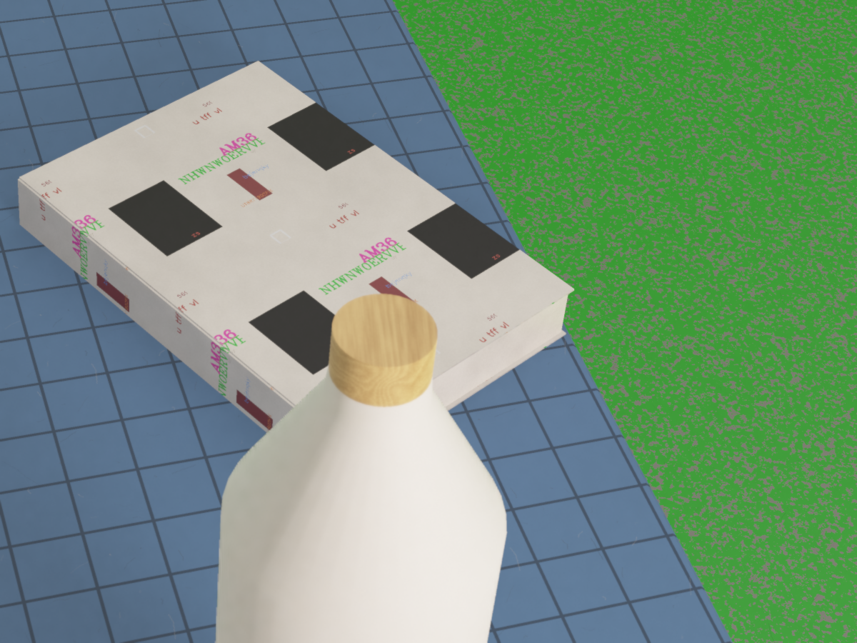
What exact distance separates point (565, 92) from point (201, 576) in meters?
1.772

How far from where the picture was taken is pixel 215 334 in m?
1.008

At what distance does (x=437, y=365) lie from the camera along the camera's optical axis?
1.006 m

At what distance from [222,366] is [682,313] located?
141.6 centimetres

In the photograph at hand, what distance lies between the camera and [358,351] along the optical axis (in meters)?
0.605

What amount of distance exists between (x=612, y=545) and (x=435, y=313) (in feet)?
0.467

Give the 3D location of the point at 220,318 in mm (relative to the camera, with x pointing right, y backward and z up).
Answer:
(-98, -1015, 1)

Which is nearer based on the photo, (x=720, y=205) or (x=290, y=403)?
(x=290, y=403)

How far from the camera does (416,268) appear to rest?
105.4cm

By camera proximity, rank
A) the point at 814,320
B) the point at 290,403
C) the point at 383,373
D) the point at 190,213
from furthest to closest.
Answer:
1. the point at 814,320
2. the point at 190,213
3. the point at 290,403
4. the point at 383,373

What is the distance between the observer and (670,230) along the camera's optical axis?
8.125ft

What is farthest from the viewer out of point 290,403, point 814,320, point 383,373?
point 814,320

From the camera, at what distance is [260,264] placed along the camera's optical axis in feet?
3.430

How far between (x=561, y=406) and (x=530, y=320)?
0.044 m

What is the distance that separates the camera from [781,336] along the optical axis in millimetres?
2364

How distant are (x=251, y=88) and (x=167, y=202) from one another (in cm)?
10.4

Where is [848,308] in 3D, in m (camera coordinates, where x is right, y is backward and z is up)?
(0.466, -2.407, 0.015)

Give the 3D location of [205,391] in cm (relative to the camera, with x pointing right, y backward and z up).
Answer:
(-10.5, -102.3, -3.3)

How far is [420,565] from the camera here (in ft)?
2.076

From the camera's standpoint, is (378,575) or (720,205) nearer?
(378,575)

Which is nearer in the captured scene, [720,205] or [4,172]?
[4,172]

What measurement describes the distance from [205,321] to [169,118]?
6.01 inches

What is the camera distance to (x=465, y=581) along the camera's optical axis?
25.34 inches
